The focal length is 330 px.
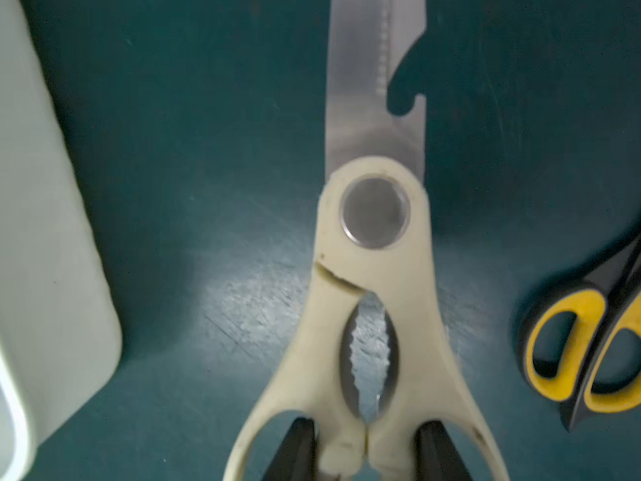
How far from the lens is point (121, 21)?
0.168m

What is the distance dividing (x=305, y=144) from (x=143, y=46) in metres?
0.088

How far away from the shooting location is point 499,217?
0.152 m

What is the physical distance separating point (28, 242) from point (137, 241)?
4.5 centimetres

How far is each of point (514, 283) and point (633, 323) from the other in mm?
55

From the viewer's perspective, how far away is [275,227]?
17.3 centimetres

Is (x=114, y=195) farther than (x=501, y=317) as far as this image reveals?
Yes

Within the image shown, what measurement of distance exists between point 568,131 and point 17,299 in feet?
0.794

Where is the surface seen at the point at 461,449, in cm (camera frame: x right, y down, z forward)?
(7.9, 10.9, 17.6)

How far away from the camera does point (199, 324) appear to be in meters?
0.192

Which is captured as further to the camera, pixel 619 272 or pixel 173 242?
pixel 173 242

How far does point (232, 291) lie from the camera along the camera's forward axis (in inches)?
7.25

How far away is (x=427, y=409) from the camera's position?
8.1cm

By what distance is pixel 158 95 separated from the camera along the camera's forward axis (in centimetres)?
17.1

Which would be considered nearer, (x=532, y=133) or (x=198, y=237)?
(x=532, y=133)

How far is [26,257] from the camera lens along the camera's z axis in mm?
150

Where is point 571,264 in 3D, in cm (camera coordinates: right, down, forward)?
(12.1, 1.1, 15.0)
